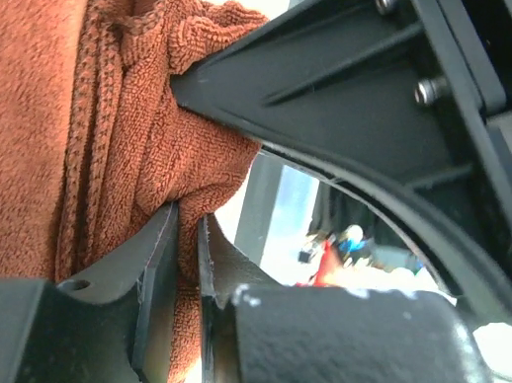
lateral move to align with the cloth at pixel column 40, row 137 ... left: 1.5 inches
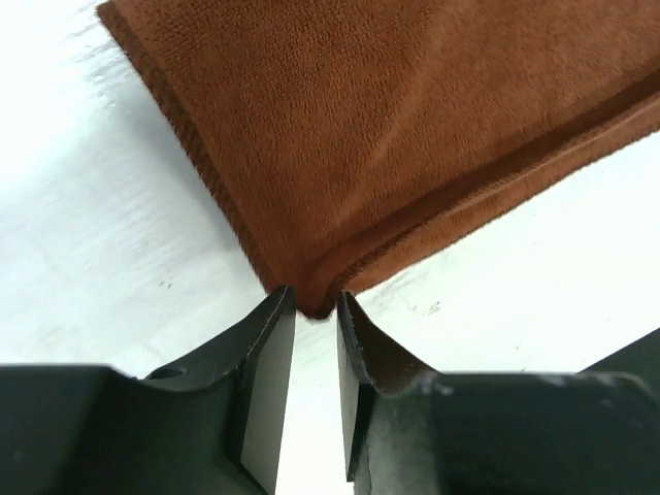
lateral move to align with the brown towel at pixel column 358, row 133 ... right: 0.6 inches
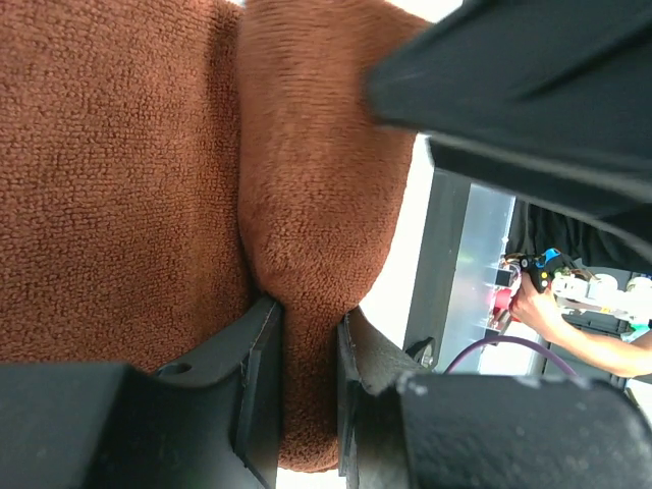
lateral move to align with the brown towel at pixel column 123, row 264 ... left: 1.9 inches
